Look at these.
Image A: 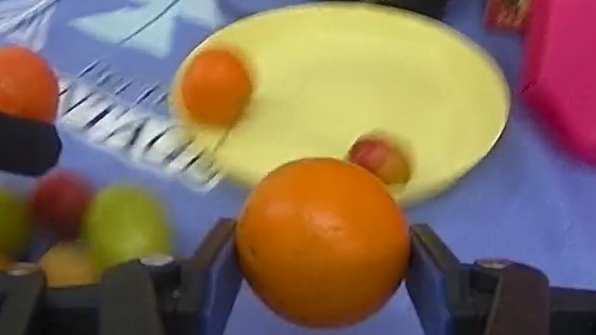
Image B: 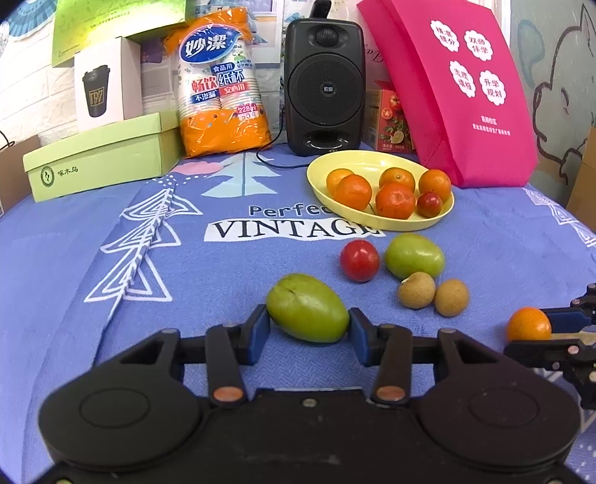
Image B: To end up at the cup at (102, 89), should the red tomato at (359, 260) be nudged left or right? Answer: Left.
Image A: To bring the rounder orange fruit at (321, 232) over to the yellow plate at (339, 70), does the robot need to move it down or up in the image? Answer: Up.
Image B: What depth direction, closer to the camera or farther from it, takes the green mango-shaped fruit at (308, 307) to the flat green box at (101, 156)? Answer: Farther.
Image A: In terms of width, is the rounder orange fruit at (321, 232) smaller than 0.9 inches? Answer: No.
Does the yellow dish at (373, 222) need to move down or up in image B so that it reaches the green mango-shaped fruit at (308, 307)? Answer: Down.
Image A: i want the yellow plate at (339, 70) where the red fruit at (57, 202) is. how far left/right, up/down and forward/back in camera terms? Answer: 4.9 inches to the left, then 2.3 inches down, then 5.3 inches back.
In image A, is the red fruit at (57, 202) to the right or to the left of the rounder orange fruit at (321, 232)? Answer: Left.
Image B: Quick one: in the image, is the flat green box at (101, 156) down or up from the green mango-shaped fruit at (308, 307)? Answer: Up.
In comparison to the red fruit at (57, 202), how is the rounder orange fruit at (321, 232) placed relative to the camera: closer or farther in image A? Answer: Closer.
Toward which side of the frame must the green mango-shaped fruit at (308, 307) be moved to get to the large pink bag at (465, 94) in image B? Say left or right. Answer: Right.
